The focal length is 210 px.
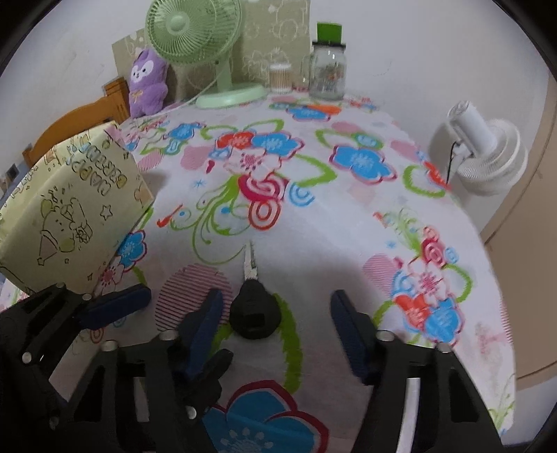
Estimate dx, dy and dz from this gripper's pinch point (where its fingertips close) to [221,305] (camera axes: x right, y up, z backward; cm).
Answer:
(-3.0, 0.1, 2.1)

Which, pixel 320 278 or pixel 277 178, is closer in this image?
pixel 320 278

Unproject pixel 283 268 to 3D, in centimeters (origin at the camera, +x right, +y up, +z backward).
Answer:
(0.5, -2.0, -14.6)

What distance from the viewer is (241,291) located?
0.13 m

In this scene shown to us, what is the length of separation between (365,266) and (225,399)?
12.7 cm

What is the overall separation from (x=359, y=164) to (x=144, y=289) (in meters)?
0.24

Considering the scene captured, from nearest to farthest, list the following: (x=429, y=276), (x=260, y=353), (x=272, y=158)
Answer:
(x=260, y=353)
(x=429, y=276)
(x=272, y=158)

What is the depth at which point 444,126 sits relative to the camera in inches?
18.90

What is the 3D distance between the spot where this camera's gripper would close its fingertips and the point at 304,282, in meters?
0.02

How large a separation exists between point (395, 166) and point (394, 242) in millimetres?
126

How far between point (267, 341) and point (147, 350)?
7.2 cm

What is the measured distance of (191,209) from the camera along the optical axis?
0.609ft

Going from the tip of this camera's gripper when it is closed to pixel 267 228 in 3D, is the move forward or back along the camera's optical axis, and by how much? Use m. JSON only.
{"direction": "forward", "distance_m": 0.039}

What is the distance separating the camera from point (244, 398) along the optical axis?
0.10 meters

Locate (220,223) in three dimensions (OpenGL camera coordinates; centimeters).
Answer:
(-4.6, 1.2, -17.3)

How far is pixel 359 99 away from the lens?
412 millimetres

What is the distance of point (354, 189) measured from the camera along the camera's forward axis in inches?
7.68

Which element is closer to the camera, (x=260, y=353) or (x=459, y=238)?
(x=260, y=353)

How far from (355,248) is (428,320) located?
7.8 centimetres

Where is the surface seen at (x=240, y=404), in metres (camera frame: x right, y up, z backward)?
(-0.020, -0.092, -0.092)

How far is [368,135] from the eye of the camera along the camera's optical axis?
0.28 meters

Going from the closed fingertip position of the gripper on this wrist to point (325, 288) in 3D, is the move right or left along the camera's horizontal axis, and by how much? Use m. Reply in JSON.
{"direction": "right", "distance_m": 0.031}

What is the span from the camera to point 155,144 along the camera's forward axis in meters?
0.29

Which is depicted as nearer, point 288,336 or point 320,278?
point 288,336

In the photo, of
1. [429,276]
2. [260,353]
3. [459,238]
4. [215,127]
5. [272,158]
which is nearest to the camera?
[260,353]

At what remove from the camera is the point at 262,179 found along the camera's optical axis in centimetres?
20.6

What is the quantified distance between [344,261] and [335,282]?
0.02 meters
